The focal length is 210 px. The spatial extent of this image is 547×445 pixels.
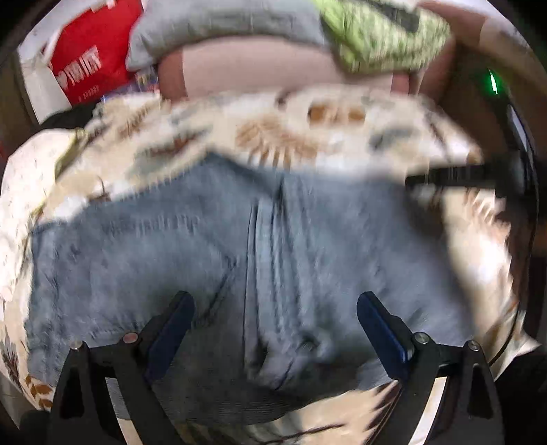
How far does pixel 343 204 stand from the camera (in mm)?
204

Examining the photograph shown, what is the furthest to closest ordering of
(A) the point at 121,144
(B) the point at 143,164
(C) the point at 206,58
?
(C) the point at 206,58, (A) the point at 121,144, (B) the point at 143,164

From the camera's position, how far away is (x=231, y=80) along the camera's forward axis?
1.610ft

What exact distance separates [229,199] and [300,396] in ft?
0.594

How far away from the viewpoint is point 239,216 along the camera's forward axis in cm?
20.0

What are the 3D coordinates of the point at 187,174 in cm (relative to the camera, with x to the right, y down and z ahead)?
(-9.7, -5.6, 22.4)

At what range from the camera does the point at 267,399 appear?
0.321 ft

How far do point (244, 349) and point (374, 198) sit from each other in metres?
0.196

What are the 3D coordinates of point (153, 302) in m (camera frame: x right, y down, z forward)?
(-0.090, 0.058, 0.132)

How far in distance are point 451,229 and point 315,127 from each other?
0.875ft

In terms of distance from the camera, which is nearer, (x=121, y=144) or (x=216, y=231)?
(x=216, y=231)

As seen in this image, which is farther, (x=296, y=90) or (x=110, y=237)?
(x=296, y=90)

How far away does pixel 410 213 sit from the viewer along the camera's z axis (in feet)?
0.675

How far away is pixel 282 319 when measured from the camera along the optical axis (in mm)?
136

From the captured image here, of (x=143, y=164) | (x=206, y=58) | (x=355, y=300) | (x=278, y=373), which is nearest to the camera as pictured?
(x=278, y=373)

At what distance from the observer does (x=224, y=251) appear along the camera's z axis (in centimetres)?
17.8

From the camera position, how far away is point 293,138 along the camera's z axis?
0.311 m

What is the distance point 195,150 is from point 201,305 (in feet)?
0.763

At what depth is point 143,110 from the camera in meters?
0.421

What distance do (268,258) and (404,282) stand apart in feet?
0.407

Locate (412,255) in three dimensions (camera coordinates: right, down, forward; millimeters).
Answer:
(137, 30, 176)

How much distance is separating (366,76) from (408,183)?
486mm

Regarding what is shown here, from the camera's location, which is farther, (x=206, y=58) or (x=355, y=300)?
(x=206, y=58)
